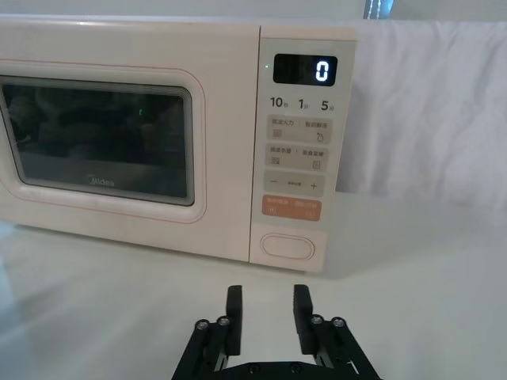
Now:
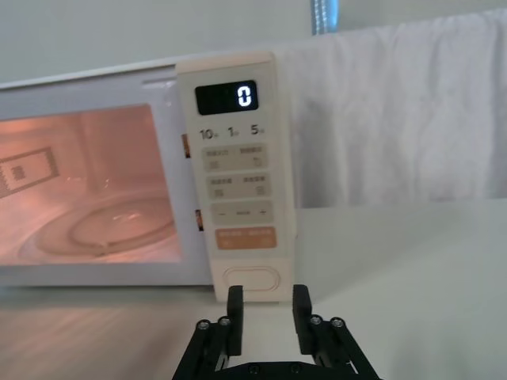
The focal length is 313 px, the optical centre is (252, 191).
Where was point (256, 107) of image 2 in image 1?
[331, 84]
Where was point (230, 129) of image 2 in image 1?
[300, 101]
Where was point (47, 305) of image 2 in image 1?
[83, 240]
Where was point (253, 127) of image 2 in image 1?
[324, 102]
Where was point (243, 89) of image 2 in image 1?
[322, 64]
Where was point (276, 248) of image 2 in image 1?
[318, 222]
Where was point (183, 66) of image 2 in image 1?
[268, 30]
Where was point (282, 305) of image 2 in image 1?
[310, 276]
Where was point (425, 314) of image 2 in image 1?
[442, 305]
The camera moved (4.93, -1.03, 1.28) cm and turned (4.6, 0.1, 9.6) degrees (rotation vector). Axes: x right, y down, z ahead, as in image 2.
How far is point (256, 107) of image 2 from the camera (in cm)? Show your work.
In image 1: (331, 84)
Lens distortion: small
With the camera's turn undone = (331, 84) rotated by (-4.6, -0.1, -9.6) degrees = (312, 100)
Disparity in x = 312 - 256 = 56 px
Pixels from centre = 312 - 252 = 60 px
Depth = (focal length * move right - pixels from centre * move ahead) / disparity = (313 * 4.93 - 60 * 1.28) / 56 = (1543.09 - 76.8) / 56 = 1466.29 / 56 = 26.2 cm
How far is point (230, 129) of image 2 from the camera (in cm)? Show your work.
In image 1: (300, 101)
Lens distortion: small
With the camera's turn undone = (300, 101) rotated by (-4.6, -0.1, -9.6) degrees = (285, 121)
Disparity in x = 285 - 230 = 55 px
Pixels from centre = 285 - 252 = 33 px
Depth = (focal length * move right - pixels from centre * move ahead) / disparity = (313 * 4.93 - 33 * 1.28) / 55 = (1543.09 - 42.24) / 55 = 1500.85 / 55 = 27.3 cm
